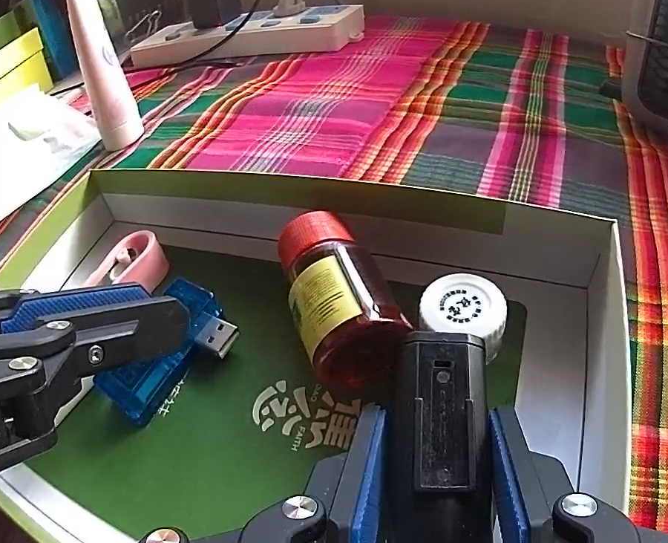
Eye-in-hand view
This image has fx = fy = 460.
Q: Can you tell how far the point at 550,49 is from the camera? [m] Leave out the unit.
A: 0.333
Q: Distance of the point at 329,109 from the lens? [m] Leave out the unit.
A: 0.279
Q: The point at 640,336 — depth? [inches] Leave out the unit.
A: 5.4
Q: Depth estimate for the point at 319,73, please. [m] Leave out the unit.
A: 0.327
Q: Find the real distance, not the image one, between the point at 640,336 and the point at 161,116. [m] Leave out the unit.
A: 0.342
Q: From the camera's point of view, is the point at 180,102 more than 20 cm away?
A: Yes
